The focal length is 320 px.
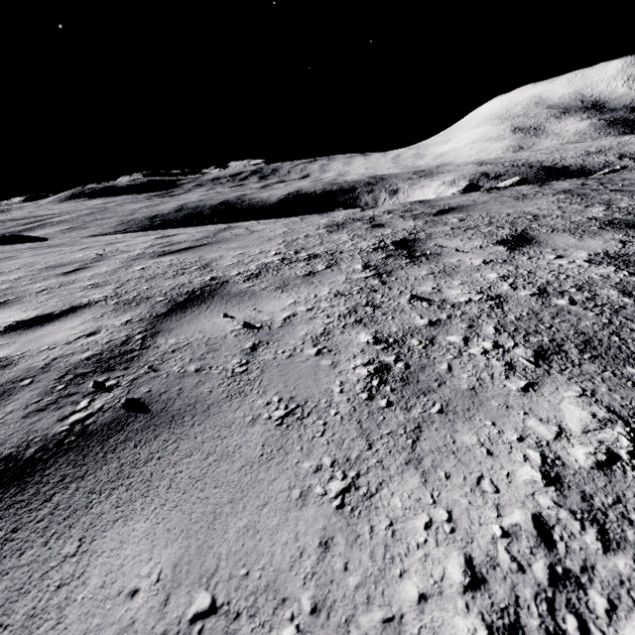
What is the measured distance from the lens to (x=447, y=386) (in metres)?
1.21

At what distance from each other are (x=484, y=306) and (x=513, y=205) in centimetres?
409

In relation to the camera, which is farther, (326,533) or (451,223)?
(451,223)

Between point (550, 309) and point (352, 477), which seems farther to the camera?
point (550, 309)

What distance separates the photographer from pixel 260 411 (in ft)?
3.93

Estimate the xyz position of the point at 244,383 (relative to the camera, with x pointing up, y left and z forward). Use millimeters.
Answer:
(-286, 316, 1376)

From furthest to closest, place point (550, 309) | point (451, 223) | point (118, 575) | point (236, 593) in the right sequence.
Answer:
1. point (451, 223)
2. point (550, 309)
3. point (118, 575)
4. point (236, 593)

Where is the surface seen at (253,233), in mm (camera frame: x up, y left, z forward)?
(1393, 1063, 5273)

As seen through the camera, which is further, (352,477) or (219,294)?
(219,294)

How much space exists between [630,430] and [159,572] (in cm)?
133

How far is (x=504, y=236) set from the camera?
3.21 meters

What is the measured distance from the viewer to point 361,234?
4152 millimetres

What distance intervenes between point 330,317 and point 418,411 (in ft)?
2.97

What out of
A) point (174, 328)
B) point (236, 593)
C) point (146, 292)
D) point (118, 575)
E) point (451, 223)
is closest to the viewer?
point (236, 593)

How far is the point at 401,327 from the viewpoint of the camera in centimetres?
168

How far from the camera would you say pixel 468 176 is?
73.9 metres

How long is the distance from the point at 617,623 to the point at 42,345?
107 inches

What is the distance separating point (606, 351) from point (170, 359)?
198 cm

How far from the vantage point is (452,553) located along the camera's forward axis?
2.30ft

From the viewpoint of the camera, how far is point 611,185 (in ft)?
19.3

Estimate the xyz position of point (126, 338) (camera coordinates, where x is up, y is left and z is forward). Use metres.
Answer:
(-0.13, 1.17, 1.95)

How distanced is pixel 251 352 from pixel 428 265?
67.6 inches

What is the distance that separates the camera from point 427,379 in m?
1.26
